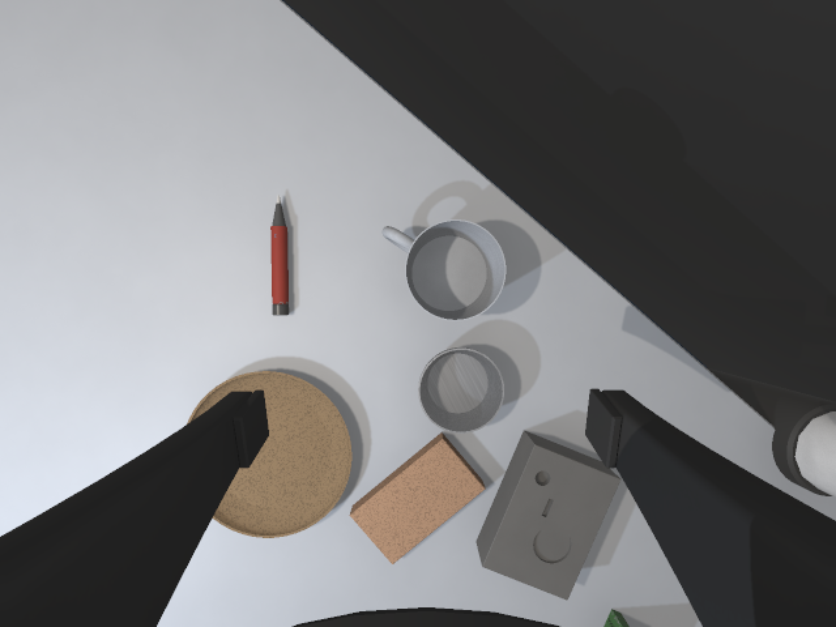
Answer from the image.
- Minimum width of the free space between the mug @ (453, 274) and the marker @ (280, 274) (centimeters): 9.5
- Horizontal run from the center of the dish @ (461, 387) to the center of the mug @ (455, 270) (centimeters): 10.7
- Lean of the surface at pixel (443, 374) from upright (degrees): 90
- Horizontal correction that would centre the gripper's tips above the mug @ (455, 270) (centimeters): 5.7
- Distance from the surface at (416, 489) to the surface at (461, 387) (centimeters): 10.4
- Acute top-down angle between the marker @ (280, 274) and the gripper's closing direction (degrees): 90
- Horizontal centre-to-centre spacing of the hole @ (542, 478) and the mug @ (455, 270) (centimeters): 20.1
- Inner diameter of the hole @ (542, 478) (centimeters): 1.4
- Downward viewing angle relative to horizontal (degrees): 87
